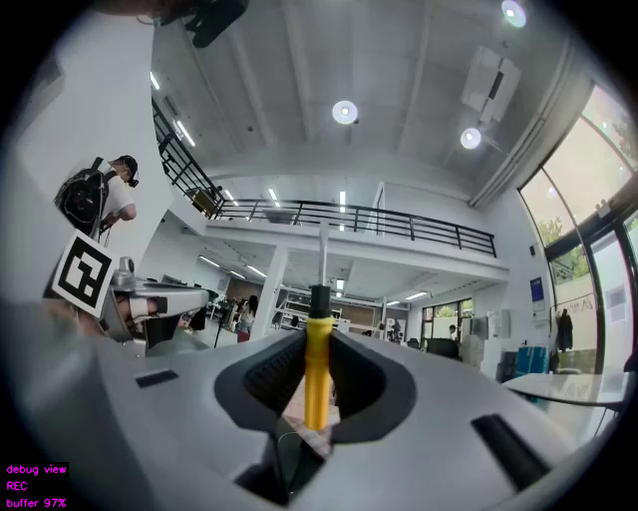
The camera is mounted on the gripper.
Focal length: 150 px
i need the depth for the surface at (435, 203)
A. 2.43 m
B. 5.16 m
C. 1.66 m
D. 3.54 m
D. 3.54 m
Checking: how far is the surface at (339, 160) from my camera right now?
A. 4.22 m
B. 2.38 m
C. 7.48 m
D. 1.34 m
A. 4.22 m
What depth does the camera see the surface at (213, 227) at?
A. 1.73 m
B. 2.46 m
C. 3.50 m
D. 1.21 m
C. 3.50 m
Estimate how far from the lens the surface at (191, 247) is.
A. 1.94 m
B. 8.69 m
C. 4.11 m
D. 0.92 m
C. 4.11 m
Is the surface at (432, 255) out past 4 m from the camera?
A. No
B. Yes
A. No
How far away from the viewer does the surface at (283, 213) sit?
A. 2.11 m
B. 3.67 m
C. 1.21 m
B. 3.67 m
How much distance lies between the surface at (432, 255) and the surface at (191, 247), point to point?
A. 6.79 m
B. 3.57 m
A. 6.79 m
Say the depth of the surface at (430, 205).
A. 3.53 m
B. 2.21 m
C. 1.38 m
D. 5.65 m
A. 3.53 m
